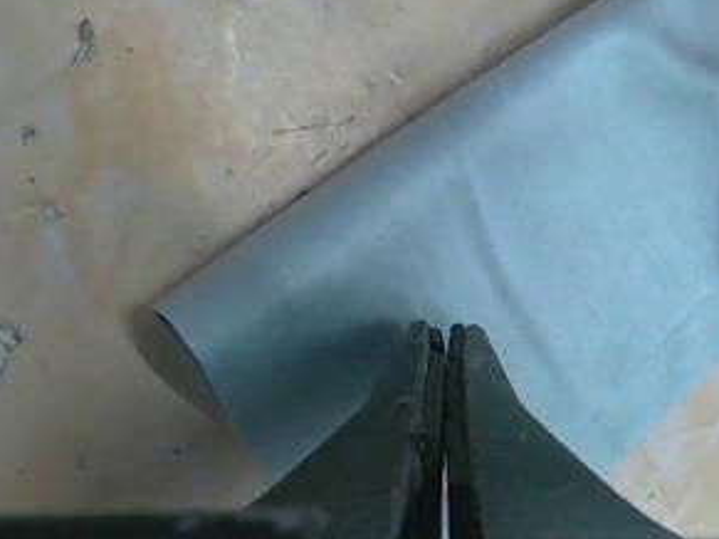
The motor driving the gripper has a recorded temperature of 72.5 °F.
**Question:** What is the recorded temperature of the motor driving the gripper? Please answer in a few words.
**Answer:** 72.5 °F

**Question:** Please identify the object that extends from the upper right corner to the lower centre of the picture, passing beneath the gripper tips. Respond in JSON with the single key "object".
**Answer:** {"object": "light blue cloth"}

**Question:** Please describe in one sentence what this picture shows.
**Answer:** The picture shows a plain light blue cloth lying on a worn beige surface, with the dark fingers of a gripper positioned above it.

**Question:** distance from camera to the spot at <181, 181> (centimeters)? Round it. Say it as you would aloud.
**Answer:** fourteen centimetres

**Question:** Is the gap between the camera and the tabletop at pixel <11, 124> smaller than 30 centimetres? Yes or no?
**Answer:** yes

**Question:** Depth of the pale blue cloth at pixel <567, 211> from the viewer (centimeters)? Round it. Say it as you would aloud.
**Answer:** sixteen centimetres

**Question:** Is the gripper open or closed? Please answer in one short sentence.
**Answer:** The gripper is almost fully closed, with only a narrow gap between its fingers.

